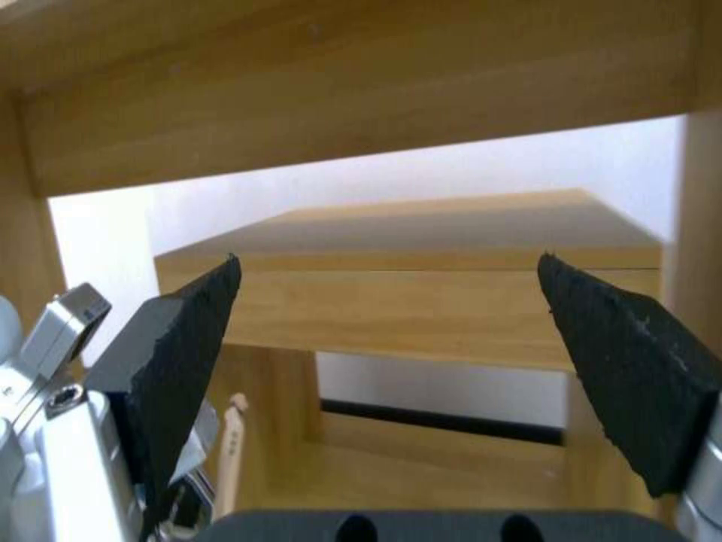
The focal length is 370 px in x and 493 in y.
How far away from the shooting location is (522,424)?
877 millimetres

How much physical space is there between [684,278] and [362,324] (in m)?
0.41

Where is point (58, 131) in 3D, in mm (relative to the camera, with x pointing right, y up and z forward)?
(-656, 226, 769)

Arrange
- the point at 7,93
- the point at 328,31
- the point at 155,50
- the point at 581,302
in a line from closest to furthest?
the point at 581,302, the point at 328,31, the point at 155,50, the point at 7,93

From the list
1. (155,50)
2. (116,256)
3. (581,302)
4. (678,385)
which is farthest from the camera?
(116,256)

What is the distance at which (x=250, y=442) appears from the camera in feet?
2.18

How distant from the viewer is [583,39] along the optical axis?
461mm

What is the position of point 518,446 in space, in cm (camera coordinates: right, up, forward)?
(31.9, -27.1, 75.1)

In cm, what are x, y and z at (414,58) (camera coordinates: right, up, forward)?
(7.3, 23.4, 53.1)

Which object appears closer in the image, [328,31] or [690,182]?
[690,182]

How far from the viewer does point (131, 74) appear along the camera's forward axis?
68.7 cm

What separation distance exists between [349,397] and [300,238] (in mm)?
607

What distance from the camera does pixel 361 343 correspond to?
40.5cm

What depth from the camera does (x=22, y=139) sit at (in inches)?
31.07

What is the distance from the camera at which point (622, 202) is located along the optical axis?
2.382 feet

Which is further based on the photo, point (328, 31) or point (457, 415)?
point (457, 415)

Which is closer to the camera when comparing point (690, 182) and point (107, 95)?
point (690, 182)

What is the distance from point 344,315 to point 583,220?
11.20 inches

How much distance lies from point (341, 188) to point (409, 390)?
430mm

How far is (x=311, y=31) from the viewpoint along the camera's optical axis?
0.57 metres

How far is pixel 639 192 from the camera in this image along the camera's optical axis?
0.71m

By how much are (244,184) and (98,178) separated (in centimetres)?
32.3

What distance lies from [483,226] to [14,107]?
1.00m
